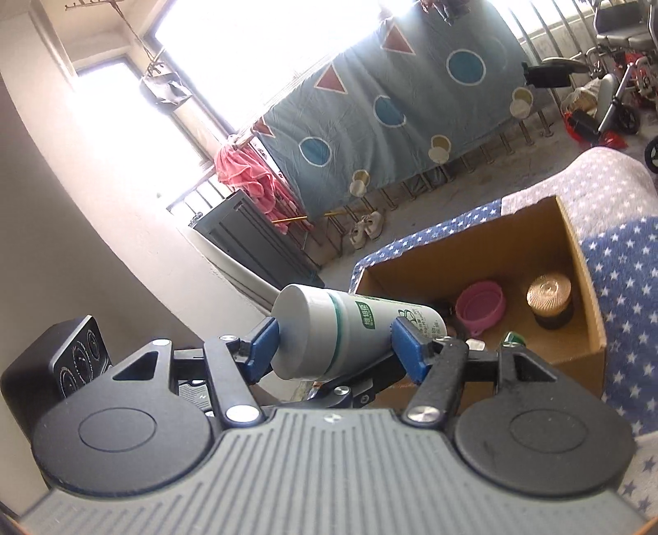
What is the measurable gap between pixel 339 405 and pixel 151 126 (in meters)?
2.545

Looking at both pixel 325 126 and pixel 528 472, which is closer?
pixel 528 472

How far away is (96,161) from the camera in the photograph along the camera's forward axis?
0.944 meters

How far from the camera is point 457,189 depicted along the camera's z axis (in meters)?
1.752

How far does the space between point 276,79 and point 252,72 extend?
8.04 inches

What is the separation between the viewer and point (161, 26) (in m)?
1.804

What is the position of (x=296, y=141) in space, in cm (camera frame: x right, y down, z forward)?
(-24.2, -74.6, 196.9)

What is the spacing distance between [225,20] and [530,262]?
247.2cm

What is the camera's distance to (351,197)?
211.5cm

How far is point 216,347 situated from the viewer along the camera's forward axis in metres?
0.091

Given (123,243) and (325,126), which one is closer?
(123,243)

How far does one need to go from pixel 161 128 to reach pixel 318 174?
4.404 ft

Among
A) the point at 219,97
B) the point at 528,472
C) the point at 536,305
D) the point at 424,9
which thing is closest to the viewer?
the point at 528,472

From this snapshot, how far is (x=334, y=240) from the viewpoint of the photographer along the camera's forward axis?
7.394ft

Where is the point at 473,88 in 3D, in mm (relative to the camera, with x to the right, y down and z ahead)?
(795, -922, 1426)

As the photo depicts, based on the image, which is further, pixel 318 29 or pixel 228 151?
pixel 228 151

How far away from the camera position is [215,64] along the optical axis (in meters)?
1.979

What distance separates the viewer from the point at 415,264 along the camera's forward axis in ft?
1.480

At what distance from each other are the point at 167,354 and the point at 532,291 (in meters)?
0.375

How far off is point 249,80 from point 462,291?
2.231 metres

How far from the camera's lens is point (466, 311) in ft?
1.362

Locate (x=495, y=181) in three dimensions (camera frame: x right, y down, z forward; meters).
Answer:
(0.918, -0.400, 1.537)

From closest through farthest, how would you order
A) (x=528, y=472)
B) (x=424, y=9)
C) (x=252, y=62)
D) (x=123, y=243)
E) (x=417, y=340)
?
(x=528, y=472) → (x=417, y=340) → (x=123, y=243) → (x=424, y=9) → (x=252, y=62)
